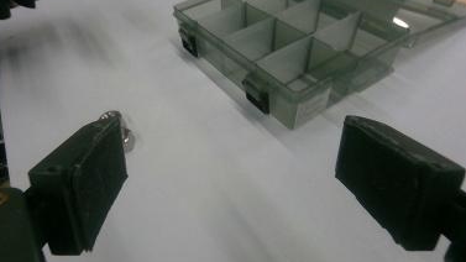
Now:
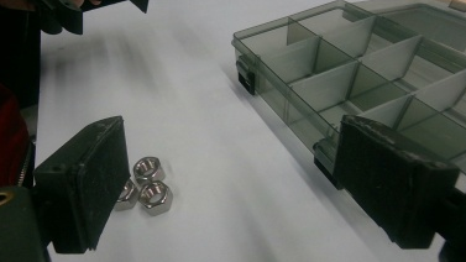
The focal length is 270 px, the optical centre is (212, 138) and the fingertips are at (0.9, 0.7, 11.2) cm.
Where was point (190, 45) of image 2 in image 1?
[139, 23]
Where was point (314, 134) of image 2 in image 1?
[243, 73]
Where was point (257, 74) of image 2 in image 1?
[197, 37]
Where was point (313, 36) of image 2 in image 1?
[240, 2]
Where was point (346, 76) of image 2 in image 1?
[267, 30]
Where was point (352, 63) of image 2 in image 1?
[270, 19]
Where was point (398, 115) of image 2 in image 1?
[306, 56]
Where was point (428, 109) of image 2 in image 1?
[329, 49]
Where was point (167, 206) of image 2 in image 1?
[131, 146]
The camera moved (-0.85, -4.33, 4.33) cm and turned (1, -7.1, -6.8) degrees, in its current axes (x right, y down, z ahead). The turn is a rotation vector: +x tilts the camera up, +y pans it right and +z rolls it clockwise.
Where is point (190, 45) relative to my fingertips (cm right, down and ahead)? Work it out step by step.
In image 1: (139, 23)
Lens distortion: small
Without the rotation = (139, 23) rotated by (-1, 7.1, 6.8) degrees = (188, 25)
Parallax in y = 25 - 45 = -20 px
Pixels from centre = 25 - 138 = -113 px
Depth = (focal length * move down - pixels from centre * move ahead) / parallax = (270 * (-4.33) - (-113) * 4.33) / (-20) = (-1169.1 - (-489.29)) / (-20) = -679.81 / (-20) = 34.0 cm
Right of the camera = (x - centre x) * depth / focal length = (190 - 212) * 34.0 / 270 = -2.8 cm
Down from the camera = (y - centre y) * depth / focal length = (45 - 138) * 34.0 / 270 = -11.7 cm
Offset = (right, down, depth) - fingertips = (-2.8, -11.7, 34.0) - (0.9, 0.7, 11.2) = (-3.7, -12.4, 22.8) cm
Between the fingers? no
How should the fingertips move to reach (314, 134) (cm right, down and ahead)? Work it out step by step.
In image 1: (243, 73)
Lens distortion: small
Without the rotation = (243, 73) rotated by (-1, 7.1, 6.8) degrees = (285, 83)
Parallax in y = 83 - 134 = -51 px
Pixels from centre = 83 - 138 = -55 px
Depth = (focal length * move down - pixels from centre * move ahead) / parallax = (270 * (-4.33) - (-55) * 4.33) / (-51) = (-1169.1 - (-238.15)) / (-51) = -930.95 / (-51) = 18.3 cm
Right of the camera = (x - centre x) * depth / focal length = (314 - 212) * 18.3 / 270 = 6.9 cm
Down from the camera = (y - centre y) * depth / focal length = (134 - 138) * 18.3 / 270 = -0.3 cm
Offset = (right, down, depth) - fingertips = (6.9, -0.3, 18.3) - (0.9, 0.7, 11.2) = (6.0, -1.0, 7.1) cm
Between the fingers? no
